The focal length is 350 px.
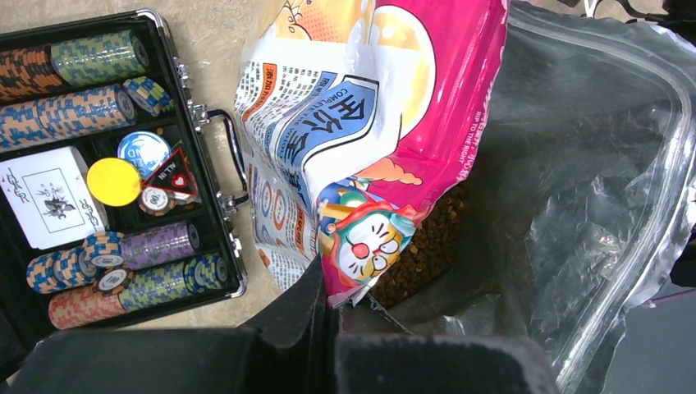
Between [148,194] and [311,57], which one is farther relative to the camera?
[148,194]

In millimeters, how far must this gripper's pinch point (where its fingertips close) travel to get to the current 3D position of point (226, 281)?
287

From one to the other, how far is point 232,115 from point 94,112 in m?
0.125

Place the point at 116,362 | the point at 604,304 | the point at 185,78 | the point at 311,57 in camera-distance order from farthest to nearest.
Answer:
the point at 185,78
the point at 604,304
the point at 311,57
the point at 116,362

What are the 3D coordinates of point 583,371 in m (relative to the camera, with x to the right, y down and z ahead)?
(0.112, 0.084, 0.171)

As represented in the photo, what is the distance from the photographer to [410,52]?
0.107m

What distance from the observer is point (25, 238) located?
1.151 ft

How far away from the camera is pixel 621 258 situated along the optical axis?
168mm

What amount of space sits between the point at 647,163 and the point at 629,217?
0.027 metres

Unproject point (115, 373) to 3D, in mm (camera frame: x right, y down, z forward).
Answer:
(-21, 15, 31)

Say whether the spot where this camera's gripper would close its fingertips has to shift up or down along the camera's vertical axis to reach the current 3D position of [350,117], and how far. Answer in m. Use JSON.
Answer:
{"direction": "up", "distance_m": 0.052}

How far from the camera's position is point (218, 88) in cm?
37.8

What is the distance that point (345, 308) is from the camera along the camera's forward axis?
8.8cm

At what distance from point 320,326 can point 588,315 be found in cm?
16.0

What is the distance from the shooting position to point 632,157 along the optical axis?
0.170m

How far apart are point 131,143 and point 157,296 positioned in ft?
0.530

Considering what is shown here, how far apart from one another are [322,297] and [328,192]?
0.030m

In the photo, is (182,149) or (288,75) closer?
(288,75)

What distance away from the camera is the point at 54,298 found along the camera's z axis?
359 mm

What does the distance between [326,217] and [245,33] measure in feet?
1.128

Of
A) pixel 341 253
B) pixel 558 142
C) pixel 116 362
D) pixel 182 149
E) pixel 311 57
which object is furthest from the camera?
pixel 182 149

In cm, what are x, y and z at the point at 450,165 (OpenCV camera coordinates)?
(2.8, -1.0, 10.4)

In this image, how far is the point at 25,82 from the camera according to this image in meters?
0.310

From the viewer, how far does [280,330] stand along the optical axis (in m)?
0.072

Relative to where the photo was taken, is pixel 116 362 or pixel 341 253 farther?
pixel 341 253

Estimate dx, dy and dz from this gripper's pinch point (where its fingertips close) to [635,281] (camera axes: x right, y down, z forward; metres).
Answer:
(0.140, 0.014, 0.015)

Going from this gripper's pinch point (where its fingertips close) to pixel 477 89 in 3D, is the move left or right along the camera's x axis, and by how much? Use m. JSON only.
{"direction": "right", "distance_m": 0.044}
